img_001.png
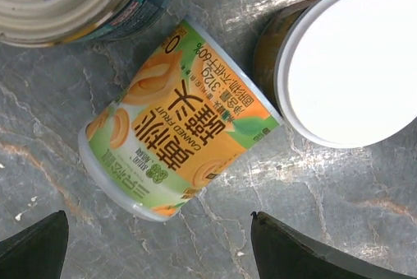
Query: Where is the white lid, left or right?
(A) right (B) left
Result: A
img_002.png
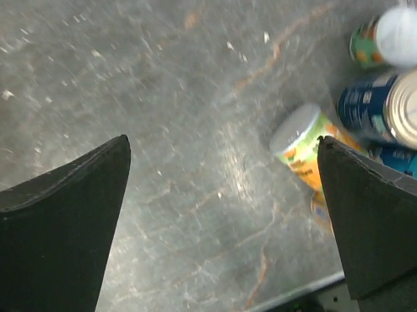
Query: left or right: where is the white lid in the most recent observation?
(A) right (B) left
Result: A
